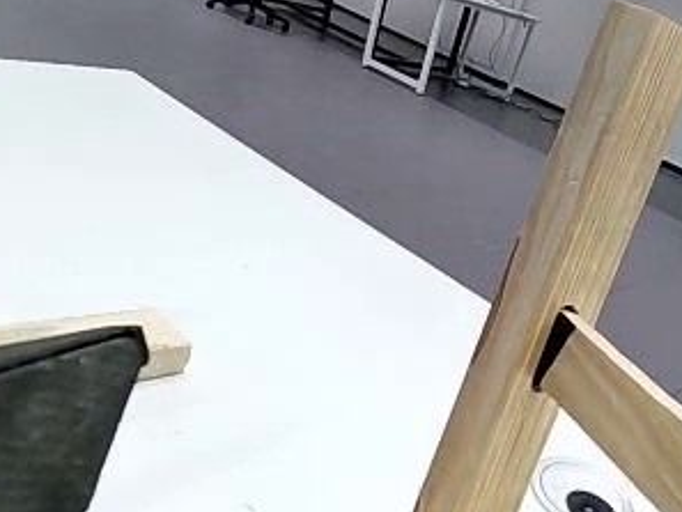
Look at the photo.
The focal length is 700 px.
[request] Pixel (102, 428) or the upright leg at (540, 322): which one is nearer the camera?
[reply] pixel (102, 428)
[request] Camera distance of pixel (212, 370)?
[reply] 384 mm
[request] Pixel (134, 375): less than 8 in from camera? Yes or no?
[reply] yes
